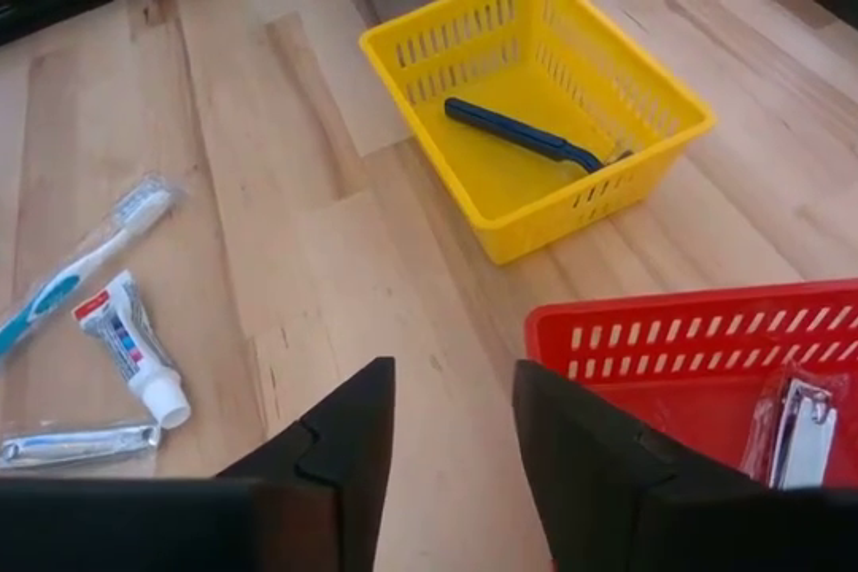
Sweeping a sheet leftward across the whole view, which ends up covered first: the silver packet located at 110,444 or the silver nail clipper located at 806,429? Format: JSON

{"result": "the silver nail clipper"}

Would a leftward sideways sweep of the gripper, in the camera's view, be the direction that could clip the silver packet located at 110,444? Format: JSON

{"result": "yes"}

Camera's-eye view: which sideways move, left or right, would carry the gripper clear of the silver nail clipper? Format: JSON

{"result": "left"}

